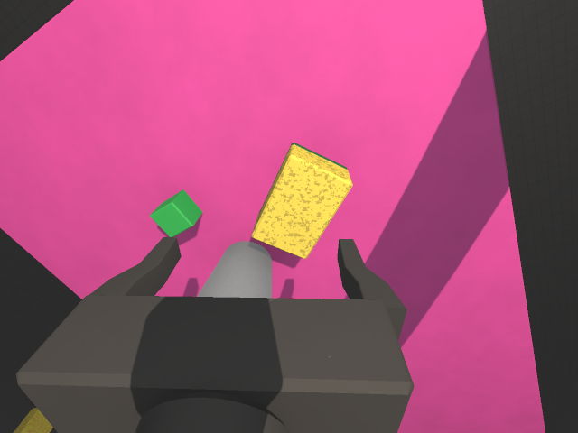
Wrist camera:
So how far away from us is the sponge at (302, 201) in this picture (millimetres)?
237
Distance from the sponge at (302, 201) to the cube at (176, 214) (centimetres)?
11.8
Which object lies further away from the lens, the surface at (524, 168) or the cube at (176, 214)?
surface at (524, 168)
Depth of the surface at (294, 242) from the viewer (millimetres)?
257
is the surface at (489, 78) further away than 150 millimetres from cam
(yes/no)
yes
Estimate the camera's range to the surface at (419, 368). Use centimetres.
40.2
